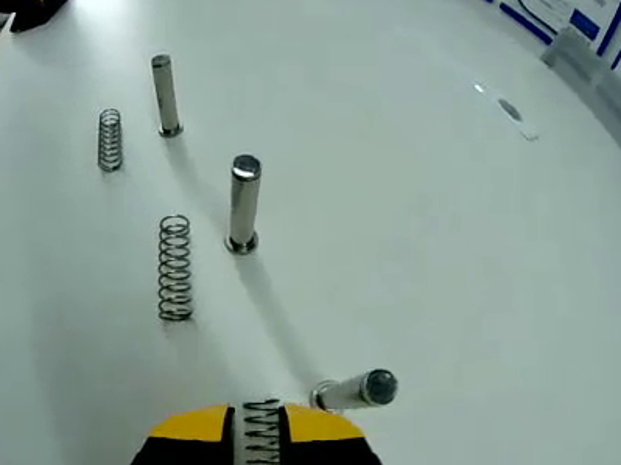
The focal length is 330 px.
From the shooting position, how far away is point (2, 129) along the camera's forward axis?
0.587ft

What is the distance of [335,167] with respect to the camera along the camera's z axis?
21.4 centimetres

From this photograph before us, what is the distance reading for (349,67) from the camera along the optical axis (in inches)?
11.68

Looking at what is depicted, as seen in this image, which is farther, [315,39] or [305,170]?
[315,39]

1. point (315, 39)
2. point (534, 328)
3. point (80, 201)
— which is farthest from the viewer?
point (315, 39)

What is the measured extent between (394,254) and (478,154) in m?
0.156

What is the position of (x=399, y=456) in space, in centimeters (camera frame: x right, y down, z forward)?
(4.7, 10.6, 12.8)

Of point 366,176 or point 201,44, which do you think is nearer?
point 366,176

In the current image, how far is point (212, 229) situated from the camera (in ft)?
0.559

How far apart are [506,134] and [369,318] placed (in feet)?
0.932

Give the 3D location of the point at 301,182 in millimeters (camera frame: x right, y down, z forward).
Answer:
(-5, -31, 200)

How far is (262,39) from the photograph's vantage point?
0.302 m

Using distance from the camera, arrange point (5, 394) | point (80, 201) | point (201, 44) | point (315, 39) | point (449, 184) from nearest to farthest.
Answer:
point (5, 394)
point (80, 201)
point (449, 184)
point (201, 44)
point (315, 39)

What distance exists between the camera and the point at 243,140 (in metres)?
0.210

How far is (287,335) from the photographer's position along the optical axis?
14.9 cm

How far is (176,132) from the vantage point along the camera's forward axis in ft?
0.668

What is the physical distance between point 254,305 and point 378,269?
71 millimetres

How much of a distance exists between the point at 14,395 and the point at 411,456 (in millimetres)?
200

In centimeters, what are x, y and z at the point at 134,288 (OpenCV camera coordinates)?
(-8.6, 2.7, 14.3)

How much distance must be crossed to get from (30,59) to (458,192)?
18.51 inches

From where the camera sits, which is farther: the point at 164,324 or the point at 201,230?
the point at 201,230

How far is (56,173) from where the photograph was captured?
0.550 ft

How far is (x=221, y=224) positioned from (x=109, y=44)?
27.9 cm
